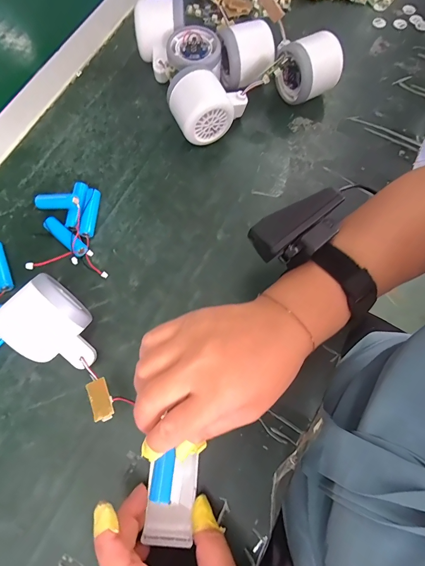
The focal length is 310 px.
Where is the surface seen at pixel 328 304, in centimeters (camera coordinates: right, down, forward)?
(8.3, 1.5, 22.4)

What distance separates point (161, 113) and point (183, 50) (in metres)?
0.066

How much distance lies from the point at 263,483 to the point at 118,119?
404 mm

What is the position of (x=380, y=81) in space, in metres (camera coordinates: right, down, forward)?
(0.208, -0.250, 0.396)

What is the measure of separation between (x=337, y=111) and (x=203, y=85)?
6.74 inches

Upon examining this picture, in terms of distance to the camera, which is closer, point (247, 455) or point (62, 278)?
point (247, 455)

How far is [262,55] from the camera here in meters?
0.346

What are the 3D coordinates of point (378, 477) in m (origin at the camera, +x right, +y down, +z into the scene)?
(0.121, 0.143, 0.230)

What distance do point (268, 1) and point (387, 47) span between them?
0.175 meters

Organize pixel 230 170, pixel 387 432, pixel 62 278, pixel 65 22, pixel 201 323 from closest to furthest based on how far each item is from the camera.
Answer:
1. pixel 201 323
2. pixel 387 432
3. pixel 62 278
4. pixel 230 170
5. pixel 65 22

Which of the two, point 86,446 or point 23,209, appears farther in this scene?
point 23,209

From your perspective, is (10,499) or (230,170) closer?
(10,499)

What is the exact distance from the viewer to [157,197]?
1.125 feet

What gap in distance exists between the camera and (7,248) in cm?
31.6

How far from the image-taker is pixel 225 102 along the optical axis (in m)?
0.330

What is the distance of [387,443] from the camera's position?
245 mm

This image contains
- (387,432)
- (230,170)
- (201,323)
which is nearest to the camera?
(201,323)

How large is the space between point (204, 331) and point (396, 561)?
19.0 centimetres

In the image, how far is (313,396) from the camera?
0.914ft

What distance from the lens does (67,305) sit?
0.821 feet

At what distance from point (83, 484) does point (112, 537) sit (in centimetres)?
7.1

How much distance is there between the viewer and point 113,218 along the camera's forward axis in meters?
0.333

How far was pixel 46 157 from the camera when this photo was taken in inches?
13.87
